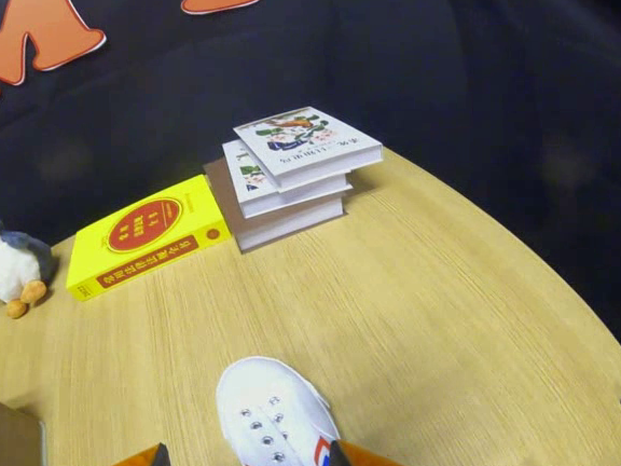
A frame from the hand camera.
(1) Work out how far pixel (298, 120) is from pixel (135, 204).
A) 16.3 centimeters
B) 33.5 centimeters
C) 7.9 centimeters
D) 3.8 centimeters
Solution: B
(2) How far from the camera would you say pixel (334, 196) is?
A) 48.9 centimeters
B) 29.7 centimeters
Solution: A
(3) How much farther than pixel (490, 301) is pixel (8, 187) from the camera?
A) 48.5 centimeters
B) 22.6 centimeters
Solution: B
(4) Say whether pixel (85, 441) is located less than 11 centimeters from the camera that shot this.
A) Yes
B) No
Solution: B
